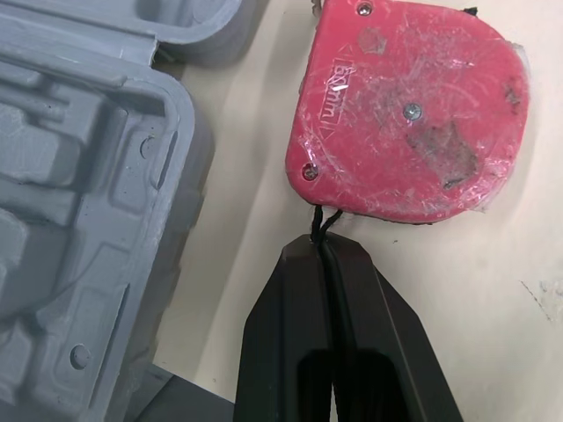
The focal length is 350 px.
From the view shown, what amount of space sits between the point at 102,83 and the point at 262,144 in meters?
0.049

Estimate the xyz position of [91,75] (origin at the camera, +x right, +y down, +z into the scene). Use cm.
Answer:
(-5.5, -3.9, 9.8)

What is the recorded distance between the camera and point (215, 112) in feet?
0.361

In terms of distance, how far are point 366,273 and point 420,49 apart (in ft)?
0.191

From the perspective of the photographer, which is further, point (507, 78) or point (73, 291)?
point (73, 291)

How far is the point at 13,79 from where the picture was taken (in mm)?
107

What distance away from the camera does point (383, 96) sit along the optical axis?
0.088m

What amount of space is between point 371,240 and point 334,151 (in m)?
0.030

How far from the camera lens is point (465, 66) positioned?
0.280ft

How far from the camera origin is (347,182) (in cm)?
8.8

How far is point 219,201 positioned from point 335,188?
3.9 cm

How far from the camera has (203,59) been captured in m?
0.104

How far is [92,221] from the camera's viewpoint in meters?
0.107

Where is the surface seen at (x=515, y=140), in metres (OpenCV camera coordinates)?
(0.057, -0.017, 0.083)

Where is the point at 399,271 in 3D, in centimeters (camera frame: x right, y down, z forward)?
(3.4, 1.7, 10.0)

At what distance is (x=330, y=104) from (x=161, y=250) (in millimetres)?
58

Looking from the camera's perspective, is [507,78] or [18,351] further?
[18,351]

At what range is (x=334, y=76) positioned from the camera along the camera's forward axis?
90 millimetres

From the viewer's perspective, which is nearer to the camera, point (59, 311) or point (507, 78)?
point (507, 78)

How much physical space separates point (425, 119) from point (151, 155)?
79mm

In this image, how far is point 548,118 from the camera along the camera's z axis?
9.6 cm
